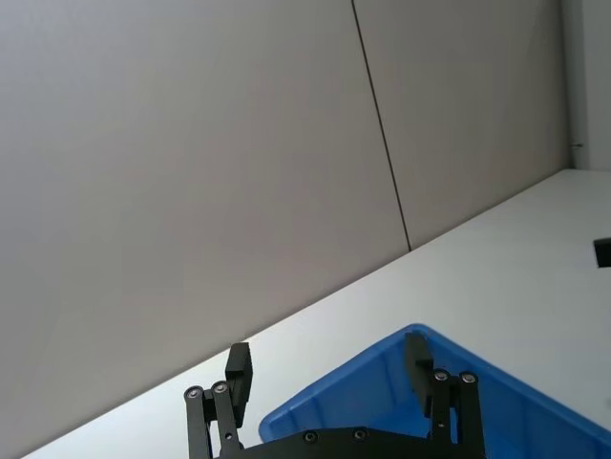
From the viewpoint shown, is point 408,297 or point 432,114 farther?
point 432,114

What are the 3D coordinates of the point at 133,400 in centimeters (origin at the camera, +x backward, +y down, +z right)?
(-47.2, 22.3, -22.0)

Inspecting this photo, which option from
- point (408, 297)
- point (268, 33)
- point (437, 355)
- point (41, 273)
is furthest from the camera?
point (408, 297)

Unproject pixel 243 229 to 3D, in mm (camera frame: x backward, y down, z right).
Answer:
(-512, 7, -86)

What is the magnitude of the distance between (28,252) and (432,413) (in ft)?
1.447

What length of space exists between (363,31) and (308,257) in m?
0.337

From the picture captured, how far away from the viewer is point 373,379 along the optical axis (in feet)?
1.088

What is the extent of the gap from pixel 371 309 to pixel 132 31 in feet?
1.475

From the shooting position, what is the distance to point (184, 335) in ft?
1.638

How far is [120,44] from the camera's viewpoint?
0.414 meters

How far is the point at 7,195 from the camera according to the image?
1.279 feet

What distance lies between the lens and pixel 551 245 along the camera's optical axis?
1.770 ft

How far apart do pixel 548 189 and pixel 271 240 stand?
1.810ft

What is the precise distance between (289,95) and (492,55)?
38.5cm

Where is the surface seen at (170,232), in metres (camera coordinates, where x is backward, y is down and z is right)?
(-0.470, 0.011, -0.171)

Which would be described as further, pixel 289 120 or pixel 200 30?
pixel 289 120

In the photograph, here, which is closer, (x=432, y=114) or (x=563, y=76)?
(x=432, y=114)

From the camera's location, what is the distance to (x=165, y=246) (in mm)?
470

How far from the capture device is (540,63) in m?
0.694

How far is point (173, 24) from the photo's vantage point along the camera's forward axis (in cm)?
43.4

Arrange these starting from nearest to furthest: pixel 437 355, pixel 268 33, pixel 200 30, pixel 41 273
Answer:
pixel 437 355 → pixel 41 273 → pixel 200 30 → pixel 268 33

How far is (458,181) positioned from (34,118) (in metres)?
0.621

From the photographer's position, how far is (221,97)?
47.0cm
